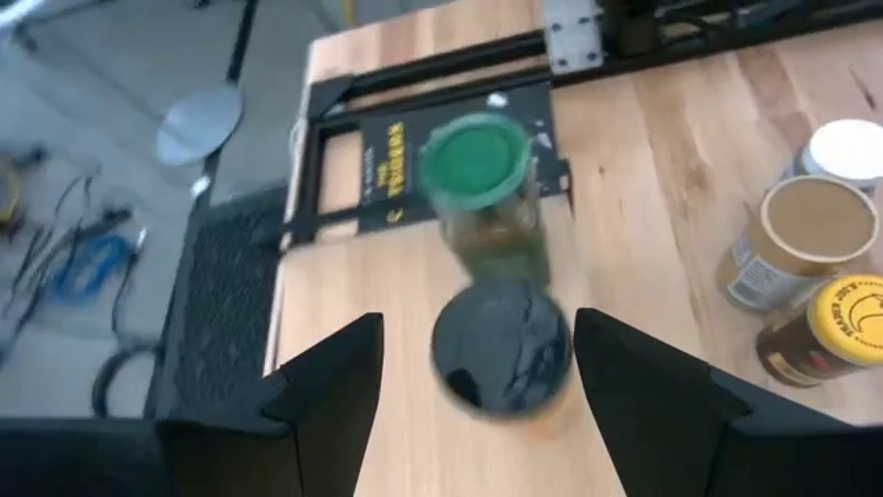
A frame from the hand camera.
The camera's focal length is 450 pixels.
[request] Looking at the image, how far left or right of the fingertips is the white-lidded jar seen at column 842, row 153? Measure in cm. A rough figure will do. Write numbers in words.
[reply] Right by twenty-four centimetres
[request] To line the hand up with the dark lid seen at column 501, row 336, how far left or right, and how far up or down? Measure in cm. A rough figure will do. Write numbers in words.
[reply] Right by one centimetre, down by two centimetres
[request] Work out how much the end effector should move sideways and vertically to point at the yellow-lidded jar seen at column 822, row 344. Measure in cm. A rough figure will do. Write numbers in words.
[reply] Right by twenty centimetres, down by eight centimetres
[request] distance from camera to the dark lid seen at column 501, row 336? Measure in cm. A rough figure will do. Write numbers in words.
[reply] Fourteen centimetres
